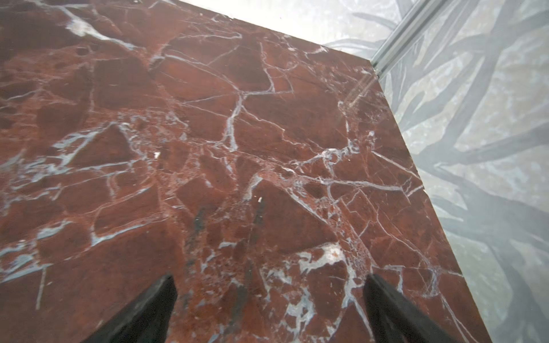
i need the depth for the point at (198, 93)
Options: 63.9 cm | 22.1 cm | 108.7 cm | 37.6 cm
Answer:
22.1 cm
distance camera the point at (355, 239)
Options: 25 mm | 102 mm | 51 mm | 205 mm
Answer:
205 mm
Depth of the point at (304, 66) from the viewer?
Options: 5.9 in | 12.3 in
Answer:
12.3 in
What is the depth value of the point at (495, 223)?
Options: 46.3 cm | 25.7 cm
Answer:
25.7 cm
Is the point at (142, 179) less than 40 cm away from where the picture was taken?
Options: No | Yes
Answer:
Yes
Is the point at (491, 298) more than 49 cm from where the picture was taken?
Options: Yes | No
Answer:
No
